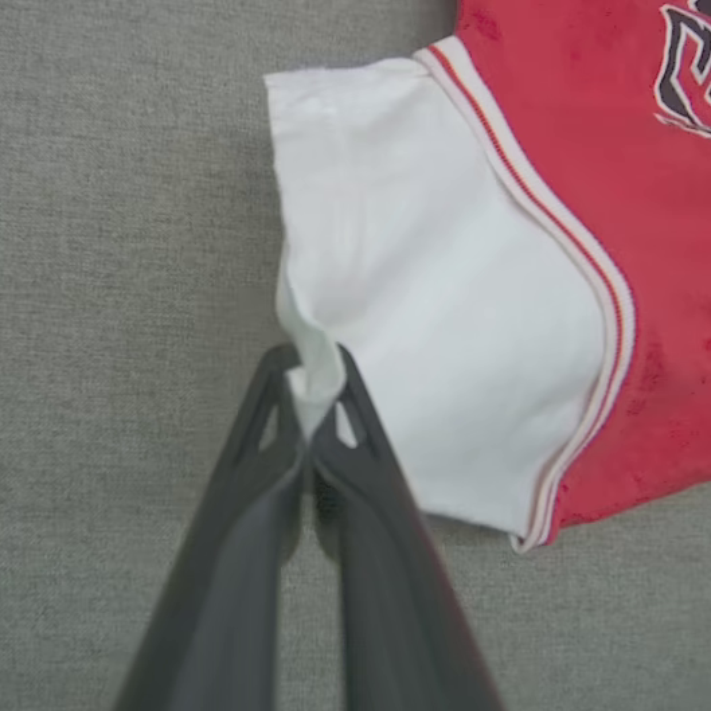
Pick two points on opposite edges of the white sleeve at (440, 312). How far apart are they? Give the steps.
True size: about 12.0 cm
Edges: (429, 75), (450, 517)
Size in the image = sqrt((450 - 429)^2 + (517 - 75)^2) = 442 px
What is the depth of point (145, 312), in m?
0.19
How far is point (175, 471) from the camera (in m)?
0.19
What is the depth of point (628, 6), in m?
0.24
